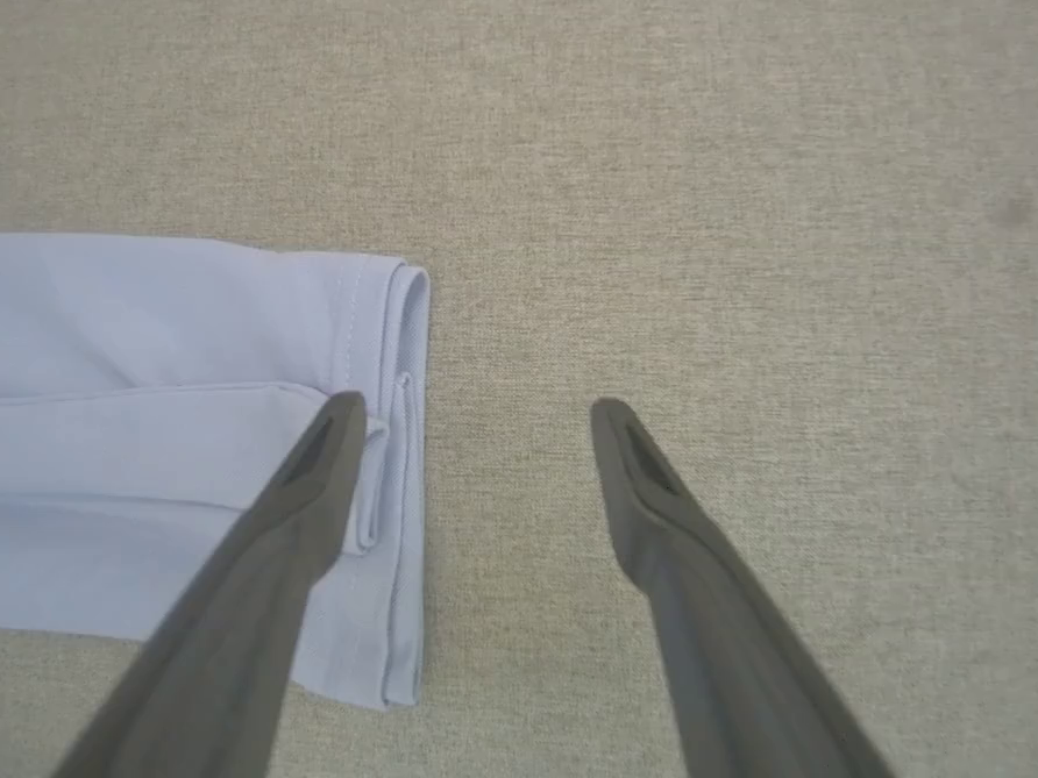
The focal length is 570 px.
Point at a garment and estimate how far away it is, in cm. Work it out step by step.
Location: (14, 404)
Opposite edges: (59, 631), (75, 234)
Span in the image = sqrt((75 - 59)^2 + (631 - 234)^2) = 397 px
True span: about 13.2 cm
Distance = focal length * true span / span in the image = 570 * 13.2 / 397 = 19.0 cm
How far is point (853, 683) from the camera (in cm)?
15.9
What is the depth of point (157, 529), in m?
0.181
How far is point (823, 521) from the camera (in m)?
0.165
